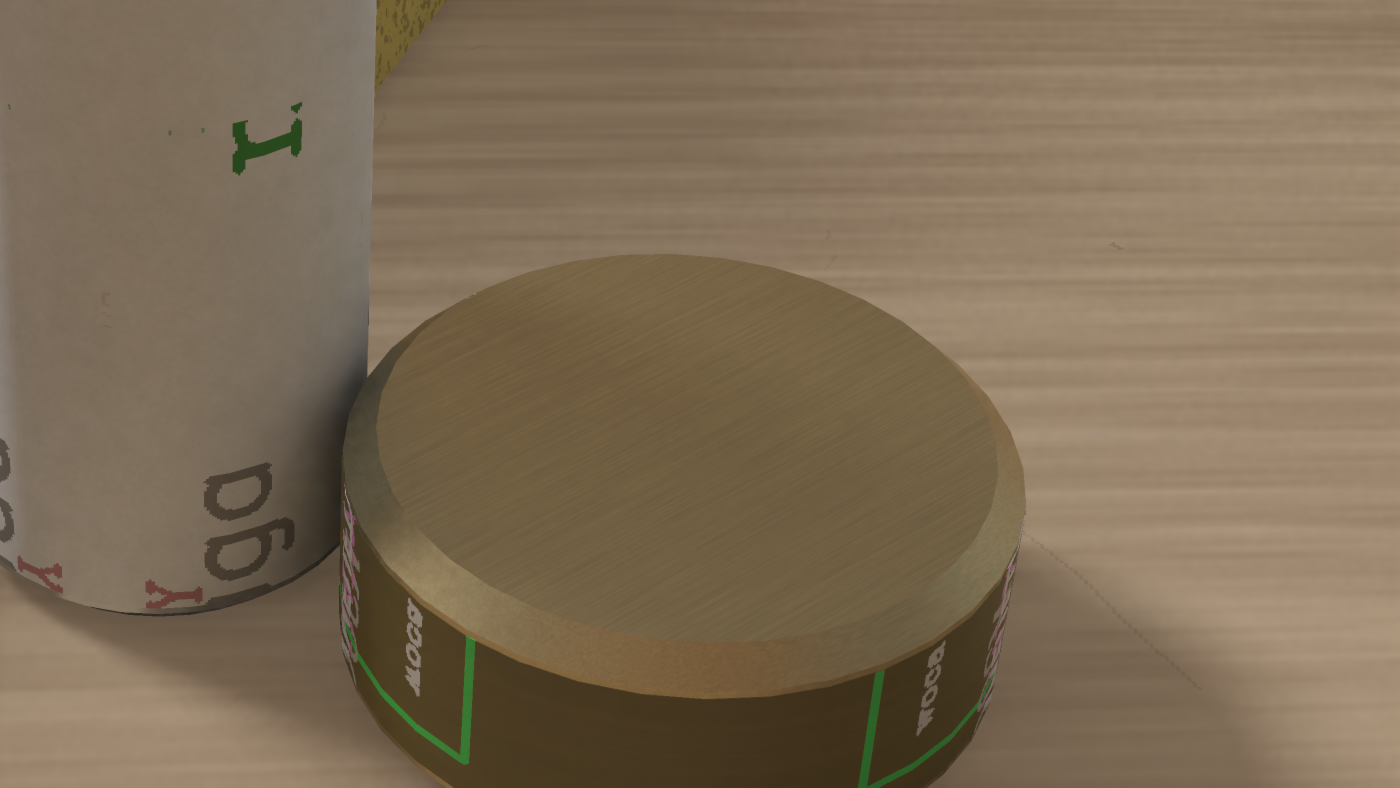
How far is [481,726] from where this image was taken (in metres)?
0.392

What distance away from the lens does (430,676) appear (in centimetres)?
39.4

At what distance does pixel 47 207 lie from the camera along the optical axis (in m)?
0.386

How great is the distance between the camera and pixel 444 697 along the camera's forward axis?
393 mm

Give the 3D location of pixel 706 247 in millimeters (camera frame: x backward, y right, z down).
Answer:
(-504, 1, -22)

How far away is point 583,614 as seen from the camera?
1.253 feet

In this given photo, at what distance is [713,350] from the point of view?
424mm

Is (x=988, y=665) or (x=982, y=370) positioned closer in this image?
(x=988, y=665)

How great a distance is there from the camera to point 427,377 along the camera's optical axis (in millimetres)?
415

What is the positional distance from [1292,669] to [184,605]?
0.475 feet

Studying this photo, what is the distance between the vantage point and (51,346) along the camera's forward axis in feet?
1.308

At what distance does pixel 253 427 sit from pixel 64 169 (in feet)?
0.145

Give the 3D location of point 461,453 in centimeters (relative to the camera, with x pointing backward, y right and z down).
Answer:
(-40.4, -2.9, 0.7)

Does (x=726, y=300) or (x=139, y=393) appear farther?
(x=726, y=300)

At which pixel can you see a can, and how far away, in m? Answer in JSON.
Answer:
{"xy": [675, 535], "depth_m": 0.395}

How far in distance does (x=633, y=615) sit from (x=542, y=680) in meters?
0.013

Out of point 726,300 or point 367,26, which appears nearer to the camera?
point 367,26

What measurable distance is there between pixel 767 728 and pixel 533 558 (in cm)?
3.4
